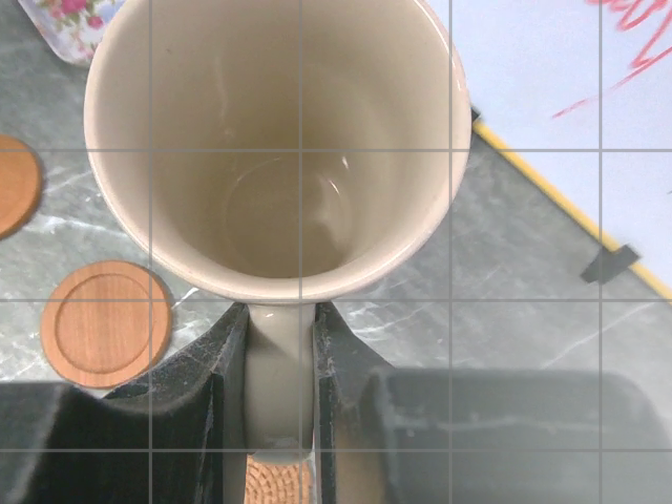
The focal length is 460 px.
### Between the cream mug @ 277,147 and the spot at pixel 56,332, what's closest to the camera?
cream mug @ 277,147

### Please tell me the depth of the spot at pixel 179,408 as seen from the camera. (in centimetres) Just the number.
6.2

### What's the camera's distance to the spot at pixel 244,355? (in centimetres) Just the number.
11.9

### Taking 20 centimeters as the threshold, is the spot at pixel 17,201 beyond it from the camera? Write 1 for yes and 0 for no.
1

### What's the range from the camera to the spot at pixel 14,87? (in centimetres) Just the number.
35.8

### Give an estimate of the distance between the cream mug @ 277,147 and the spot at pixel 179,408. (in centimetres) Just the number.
13.8

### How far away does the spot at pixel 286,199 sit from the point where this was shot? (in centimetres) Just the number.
18.7

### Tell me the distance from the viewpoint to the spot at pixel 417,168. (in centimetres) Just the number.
13.3

